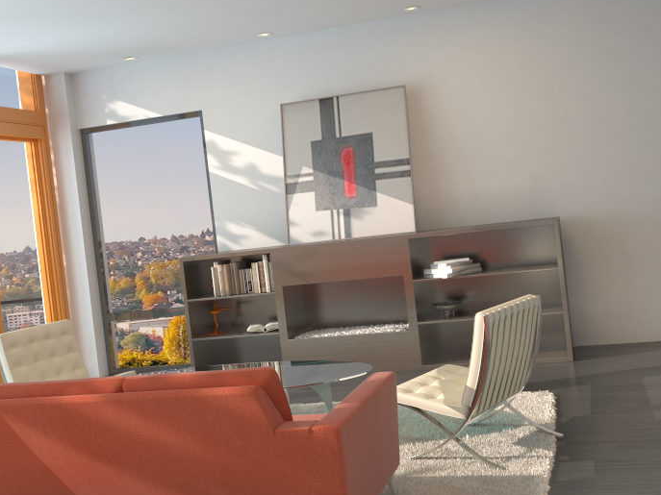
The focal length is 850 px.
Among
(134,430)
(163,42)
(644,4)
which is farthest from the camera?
(163,42)

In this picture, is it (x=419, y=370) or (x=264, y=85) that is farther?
(x=264, y=85)

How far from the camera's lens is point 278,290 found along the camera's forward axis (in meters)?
7.59

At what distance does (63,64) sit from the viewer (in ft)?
27.2

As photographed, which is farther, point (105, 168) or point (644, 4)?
point (105, 168)

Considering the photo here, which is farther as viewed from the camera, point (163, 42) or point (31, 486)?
point (163, 42)

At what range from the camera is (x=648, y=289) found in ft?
24.1

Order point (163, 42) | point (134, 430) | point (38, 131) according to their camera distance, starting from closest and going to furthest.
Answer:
point (134, 430)
point (163, 42)
point (38, 131)

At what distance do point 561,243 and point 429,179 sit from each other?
4.53 feet

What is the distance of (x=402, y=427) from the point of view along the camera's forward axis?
17.3 feet

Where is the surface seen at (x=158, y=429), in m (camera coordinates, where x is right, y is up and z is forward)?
(-0.67, -0.70, 3.33)

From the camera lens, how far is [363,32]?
7.90 metres

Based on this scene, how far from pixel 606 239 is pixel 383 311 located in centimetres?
205

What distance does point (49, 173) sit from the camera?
8.68 m

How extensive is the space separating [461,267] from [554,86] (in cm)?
183

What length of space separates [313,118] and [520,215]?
209cm

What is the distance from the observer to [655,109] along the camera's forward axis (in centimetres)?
723

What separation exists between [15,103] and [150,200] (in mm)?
1610

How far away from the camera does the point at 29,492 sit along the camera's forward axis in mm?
3576

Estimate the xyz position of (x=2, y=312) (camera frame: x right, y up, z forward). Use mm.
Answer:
(-3040, -605, 7948)

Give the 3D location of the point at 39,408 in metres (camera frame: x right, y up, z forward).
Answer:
(-1.16, -0.64, 3.45)

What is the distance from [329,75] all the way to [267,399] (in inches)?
207

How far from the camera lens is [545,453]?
14.7 feet
